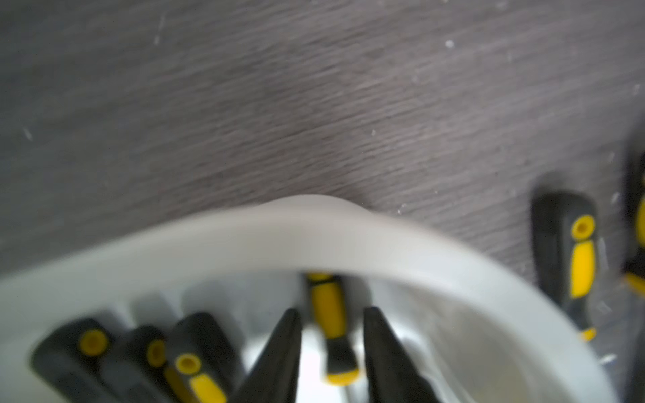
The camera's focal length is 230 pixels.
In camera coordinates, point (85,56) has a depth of seventy-two millimetres.
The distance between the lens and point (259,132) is eighty millimetres.
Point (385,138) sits eighty-three millimetres from the camera.
